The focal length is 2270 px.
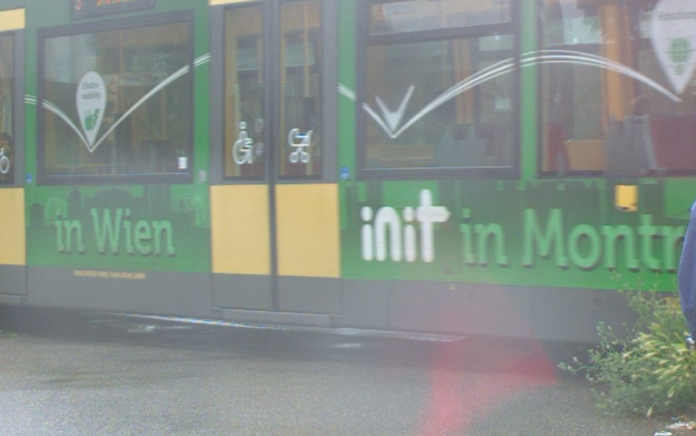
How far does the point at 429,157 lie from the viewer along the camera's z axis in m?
14.4

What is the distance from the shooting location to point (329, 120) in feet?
50.9

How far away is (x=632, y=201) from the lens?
42.8 ft

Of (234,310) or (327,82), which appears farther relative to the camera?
(234,310)

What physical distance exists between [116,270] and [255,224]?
6.40 ft

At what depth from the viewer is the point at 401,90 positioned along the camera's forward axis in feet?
48.7

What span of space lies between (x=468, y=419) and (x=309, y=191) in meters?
3.85

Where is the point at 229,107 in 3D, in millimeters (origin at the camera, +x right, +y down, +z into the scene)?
(-872, -814, 16731)

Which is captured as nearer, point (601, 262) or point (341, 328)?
point (601, 262)

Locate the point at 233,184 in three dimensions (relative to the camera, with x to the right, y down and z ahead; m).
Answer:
(-0.83, -0.24, 16.41)

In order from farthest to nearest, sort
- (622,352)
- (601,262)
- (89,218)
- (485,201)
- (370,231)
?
(89,218), (370,231), (485,201), (601,262), (622,352)

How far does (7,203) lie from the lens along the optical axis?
1916 cm

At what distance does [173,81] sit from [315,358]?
2.51m

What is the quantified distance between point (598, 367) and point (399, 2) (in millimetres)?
3557

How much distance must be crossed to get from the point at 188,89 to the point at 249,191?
108 cm

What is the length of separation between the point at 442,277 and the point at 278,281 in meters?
1.97

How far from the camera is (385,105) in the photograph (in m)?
15.0

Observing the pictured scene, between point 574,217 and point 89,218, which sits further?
point 89,218

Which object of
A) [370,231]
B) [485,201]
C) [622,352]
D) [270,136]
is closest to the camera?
[622,352]

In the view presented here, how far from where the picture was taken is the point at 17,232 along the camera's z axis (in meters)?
19.0

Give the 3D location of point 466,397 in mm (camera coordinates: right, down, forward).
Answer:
(687, 1036, 13191)

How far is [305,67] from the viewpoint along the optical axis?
17.2 m

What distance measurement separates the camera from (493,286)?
46.3ft
